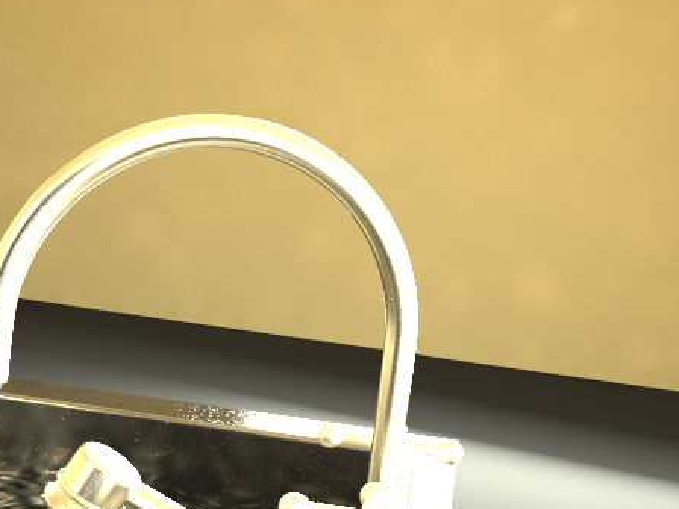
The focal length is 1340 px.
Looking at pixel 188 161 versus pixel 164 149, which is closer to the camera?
pixel 164 149

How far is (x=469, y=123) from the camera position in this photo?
5.92 meters

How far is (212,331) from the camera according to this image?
607 cm

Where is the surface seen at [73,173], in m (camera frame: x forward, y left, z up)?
(0.76, 0.15, 0.05)

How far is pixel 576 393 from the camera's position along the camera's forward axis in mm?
5685

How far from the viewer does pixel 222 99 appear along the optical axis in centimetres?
604

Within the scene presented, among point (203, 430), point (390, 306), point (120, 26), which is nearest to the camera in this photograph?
point (390, 306)

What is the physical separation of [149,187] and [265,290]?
0.70 m

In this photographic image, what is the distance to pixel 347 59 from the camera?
595cm

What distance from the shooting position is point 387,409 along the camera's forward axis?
2.76 feet

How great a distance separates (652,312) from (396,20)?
1729mm

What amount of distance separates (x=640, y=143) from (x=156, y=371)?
232 cm

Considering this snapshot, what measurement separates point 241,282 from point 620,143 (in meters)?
1.81

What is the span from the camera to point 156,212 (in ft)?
20.2

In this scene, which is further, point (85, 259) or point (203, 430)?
point (85, 259)

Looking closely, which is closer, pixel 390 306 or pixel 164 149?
pixel 164 149

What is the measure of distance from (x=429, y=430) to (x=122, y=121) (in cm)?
221

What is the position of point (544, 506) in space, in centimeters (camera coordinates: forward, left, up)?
(408, -63, -77)

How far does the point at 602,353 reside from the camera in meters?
5.98

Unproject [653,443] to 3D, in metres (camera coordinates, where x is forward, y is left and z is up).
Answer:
(5.00, -1.18, -0.71)

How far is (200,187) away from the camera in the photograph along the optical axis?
6106mm

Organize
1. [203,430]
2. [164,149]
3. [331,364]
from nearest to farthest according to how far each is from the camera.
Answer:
1. [164,149]
2. [203,430]
3. [331,364]

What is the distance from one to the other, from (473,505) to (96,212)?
2.79 metres
